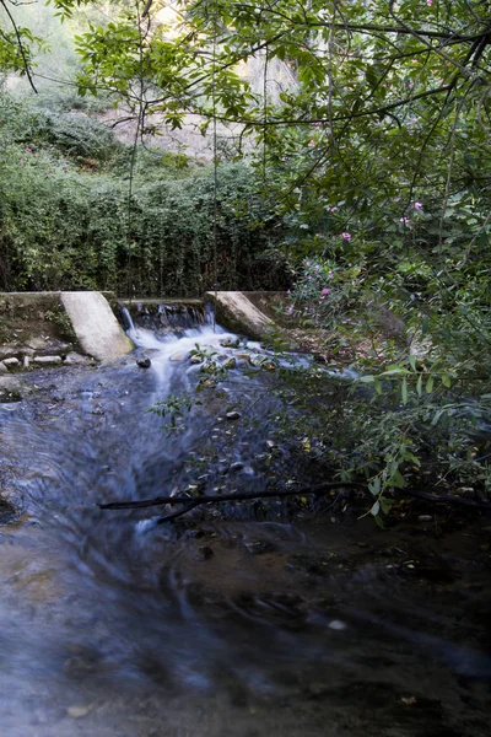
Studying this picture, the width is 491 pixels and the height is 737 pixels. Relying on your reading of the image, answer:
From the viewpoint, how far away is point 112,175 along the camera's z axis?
12789 millimetres

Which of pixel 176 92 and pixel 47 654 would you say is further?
pixel 176 92

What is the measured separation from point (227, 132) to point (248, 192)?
775 centimetres

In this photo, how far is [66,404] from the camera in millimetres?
5297

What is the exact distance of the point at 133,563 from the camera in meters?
3.19

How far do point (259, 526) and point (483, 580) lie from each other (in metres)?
1.40

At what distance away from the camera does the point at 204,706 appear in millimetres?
1937

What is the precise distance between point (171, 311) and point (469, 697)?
7036 mm

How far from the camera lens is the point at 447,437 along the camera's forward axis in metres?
3.46

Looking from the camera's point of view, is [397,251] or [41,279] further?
[41,279]

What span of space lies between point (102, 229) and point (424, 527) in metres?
7.95

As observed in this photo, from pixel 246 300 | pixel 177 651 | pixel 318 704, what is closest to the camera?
pixel 318 704

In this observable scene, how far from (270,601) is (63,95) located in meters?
16.5

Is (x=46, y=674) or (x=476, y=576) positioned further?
(x=476, y=576)

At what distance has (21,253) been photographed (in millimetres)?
8688

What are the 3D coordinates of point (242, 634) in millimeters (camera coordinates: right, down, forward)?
(-14, 1232, 2475)

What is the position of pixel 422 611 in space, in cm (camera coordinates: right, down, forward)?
(89, 121, 266)

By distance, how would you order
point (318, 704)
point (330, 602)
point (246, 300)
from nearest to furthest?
point (318, 704) → point (330, 602) → point (246, 300)

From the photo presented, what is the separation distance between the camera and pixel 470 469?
11.2 ft

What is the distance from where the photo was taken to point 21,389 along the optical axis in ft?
18.3

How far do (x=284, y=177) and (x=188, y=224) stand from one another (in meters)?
6.84

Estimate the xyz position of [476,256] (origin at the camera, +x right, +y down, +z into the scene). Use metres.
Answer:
(1.37, -0.67, 3.16)

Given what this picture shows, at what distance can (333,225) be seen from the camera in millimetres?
2617
